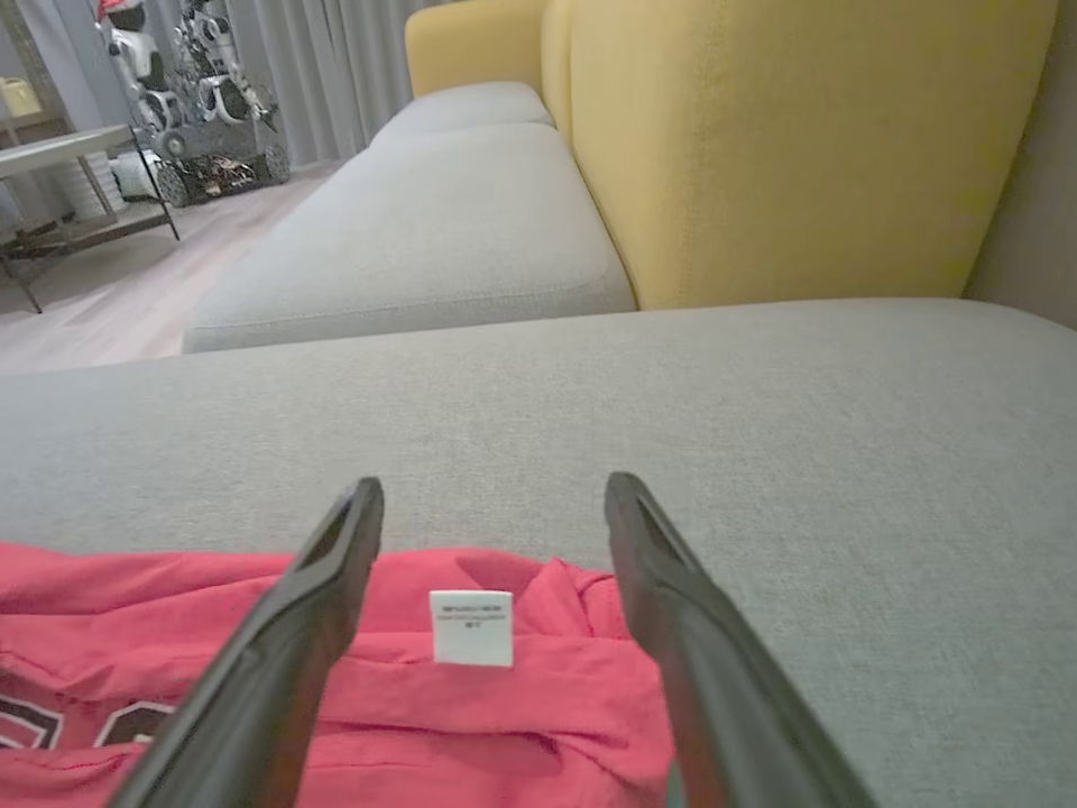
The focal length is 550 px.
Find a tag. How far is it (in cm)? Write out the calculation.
Pixel: (470, 627)
Opposite edges: (433, 629), (512, 629)
Size in pixels = 512 - 433 = 79 px
Actual size ~ 2.6 cm
Depth = focal length * actual size / size in pixels = 550 * 2.6 / 79 = 18.1 cm
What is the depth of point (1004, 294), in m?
0.505
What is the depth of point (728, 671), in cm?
6.8
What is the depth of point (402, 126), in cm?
177.1
